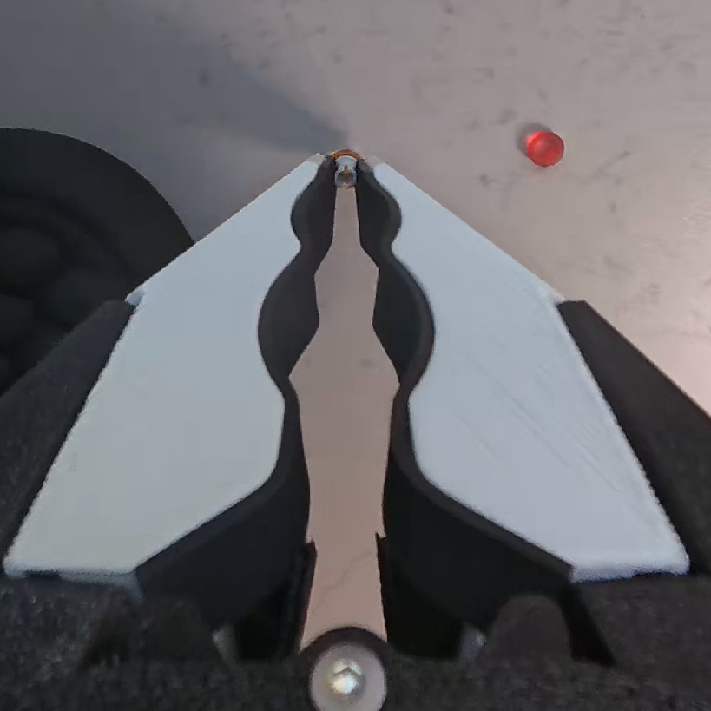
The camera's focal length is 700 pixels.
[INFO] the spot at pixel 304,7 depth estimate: 139 millimetres
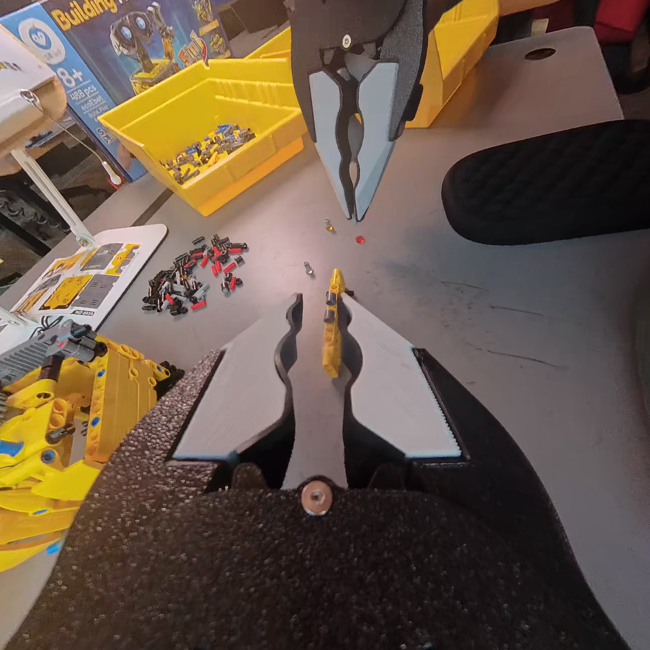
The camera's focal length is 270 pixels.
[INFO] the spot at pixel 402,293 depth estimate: 228 millimetres
